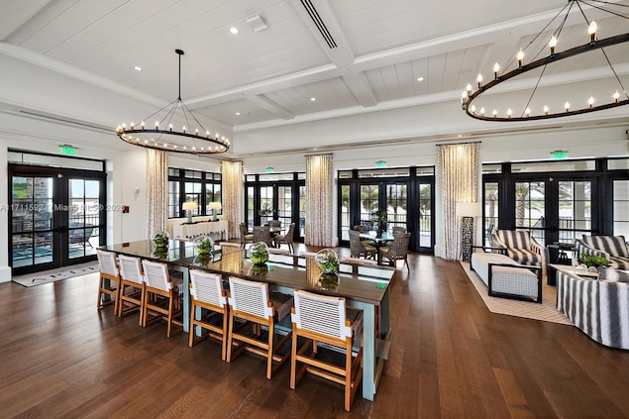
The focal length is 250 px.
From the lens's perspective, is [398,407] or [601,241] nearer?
[398,407]

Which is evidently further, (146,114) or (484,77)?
(146,114)

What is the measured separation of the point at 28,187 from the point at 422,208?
9.59 metres

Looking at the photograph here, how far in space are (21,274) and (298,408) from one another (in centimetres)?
675

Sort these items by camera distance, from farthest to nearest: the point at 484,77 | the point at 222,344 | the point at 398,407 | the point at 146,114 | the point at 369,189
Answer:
the point at 369,189 > the point at 146,114 > the point at 484,77 > the point at 222,344 > the point at 398,407

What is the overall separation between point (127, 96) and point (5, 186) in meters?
2.84

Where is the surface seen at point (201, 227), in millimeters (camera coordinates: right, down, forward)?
(-3918, 614, 8850)

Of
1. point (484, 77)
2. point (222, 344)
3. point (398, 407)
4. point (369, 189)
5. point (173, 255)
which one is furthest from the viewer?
point (369, 189)

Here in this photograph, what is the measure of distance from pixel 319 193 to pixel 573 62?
6410mm

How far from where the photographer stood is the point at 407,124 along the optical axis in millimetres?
6608

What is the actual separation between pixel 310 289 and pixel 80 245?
6964mm

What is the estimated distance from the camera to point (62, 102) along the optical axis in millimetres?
4946

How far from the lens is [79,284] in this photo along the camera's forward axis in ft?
15.6

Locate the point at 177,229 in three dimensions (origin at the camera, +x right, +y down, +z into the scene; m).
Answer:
(-4.25, 0.61, 7.93)

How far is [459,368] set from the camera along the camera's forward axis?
2509 mm

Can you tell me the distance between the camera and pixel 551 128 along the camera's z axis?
228 inches

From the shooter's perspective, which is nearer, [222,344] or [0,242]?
[222,344]

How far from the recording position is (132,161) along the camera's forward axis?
22.4 feet

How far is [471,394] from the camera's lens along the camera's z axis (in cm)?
218

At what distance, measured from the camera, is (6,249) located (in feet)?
16.4

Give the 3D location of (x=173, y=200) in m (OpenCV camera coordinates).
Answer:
(-4.69, -0.30, 8.50)

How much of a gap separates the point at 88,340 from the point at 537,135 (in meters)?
9.31

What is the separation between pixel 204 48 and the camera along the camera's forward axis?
3984 mm
